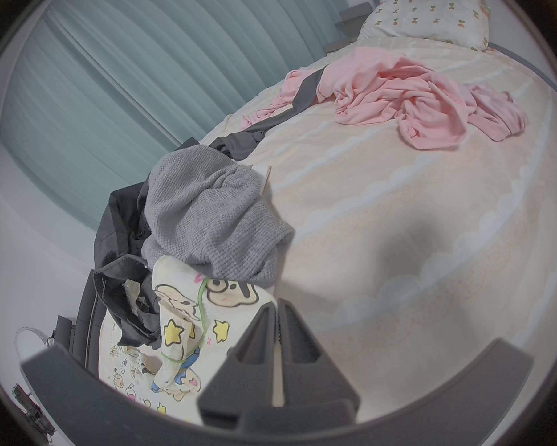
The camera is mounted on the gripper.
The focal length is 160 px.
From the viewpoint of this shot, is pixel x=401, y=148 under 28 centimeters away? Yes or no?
Yes.
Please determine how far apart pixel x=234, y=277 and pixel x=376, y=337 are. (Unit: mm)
~99 millimeters.
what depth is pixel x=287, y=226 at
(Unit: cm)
~14.3 centimeters.
